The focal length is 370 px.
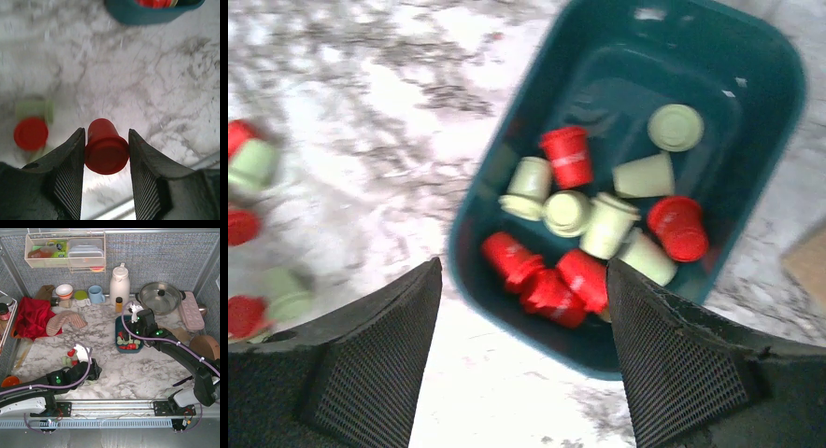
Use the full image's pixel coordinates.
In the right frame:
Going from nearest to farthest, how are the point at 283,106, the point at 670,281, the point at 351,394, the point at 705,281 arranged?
the point at 351,394, the point at 705,281, the point at 670,281, the point at 283,106

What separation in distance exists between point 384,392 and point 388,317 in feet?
0.060

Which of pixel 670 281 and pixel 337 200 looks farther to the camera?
pixel 337 200

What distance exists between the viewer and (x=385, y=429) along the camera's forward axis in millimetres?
91

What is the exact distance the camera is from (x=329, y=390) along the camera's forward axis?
0.065 m

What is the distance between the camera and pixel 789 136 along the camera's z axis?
0.214 meters

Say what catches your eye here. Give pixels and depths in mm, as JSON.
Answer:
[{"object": "teal storage basket", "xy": [756, 56], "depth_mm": 236}]

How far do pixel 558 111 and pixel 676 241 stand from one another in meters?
0.137

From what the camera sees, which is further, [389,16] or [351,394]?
[389,16]

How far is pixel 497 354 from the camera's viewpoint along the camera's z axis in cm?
30.5

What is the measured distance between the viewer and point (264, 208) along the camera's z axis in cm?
34.6

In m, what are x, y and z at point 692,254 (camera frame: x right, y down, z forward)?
(0.107, 0.019, 0.239)

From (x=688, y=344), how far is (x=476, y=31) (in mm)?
322

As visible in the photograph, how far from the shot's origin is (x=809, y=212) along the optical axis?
27.0 cm

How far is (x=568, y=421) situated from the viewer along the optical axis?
0.293 metres

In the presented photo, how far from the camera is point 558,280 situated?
26.9 centimetres

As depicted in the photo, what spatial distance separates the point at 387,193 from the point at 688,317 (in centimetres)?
29.5

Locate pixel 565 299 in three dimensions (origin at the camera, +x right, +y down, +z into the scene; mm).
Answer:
(26, 52, 264)
